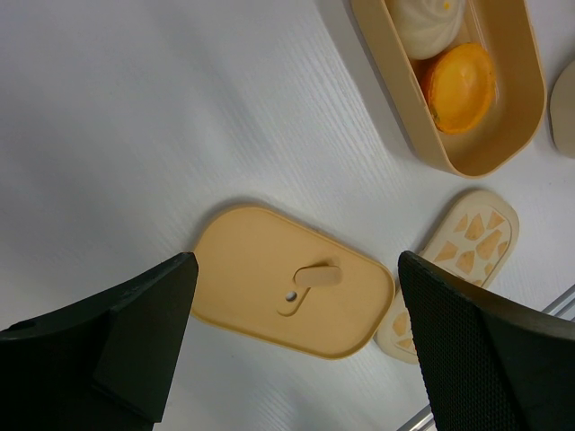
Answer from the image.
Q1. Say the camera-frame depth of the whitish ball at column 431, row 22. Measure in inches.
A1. approx. 8.9 inches

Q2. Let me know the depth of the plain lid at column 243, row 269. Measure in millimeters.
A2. approx. 270 millimeters

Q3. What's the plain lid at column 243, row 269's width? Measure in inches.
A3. approx. 4.1 inches

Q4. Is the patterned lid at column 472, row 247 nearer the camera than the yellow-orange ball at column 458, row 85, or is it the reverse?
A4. the yellow-orange ball

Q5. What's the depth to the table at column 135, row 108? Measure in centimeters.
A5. approx. 21.8 centimeters

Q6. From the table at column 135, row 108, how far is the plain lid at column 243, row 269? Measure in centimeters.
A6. approx. 13.5 centimeters

